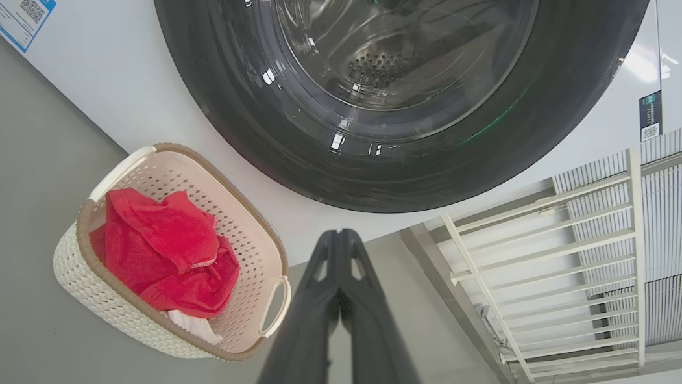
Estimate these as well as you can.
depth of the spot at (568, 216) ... 60.3 inches
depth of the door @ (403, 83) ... 15.9 inches
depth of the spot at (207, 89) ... 14.3 inches
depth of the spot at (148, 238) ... 14.9 inches
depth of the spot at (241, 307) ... 19.5 inches
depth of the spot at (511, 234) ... 65.1 inches
